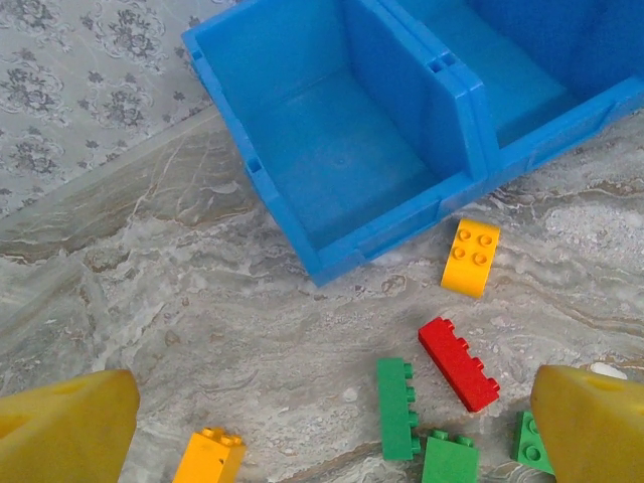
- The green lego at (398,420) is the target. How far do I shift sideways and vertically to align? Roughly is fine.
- Right 2 inches and down 6 inches.
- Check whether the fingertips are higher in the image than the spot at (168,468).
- Yes.
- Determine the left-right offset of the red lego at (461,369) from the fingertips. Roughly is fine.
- Right 3 inches.
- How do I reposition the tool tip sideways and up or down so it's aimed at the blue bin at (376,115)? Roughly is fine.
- Right 2 inches and up 1 inch.
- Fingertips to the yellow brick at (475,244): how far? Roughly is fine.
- 10 inches.
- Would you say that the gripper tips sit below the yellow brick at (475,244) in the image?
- Yes.
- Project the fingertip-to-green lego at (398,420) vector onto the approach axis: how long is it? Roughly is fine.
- 5 inches.
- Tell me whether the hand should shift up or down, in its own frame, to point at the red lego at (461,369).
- Go down.
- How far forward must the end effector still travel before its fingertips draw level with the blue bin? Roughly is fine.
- 14 inches.
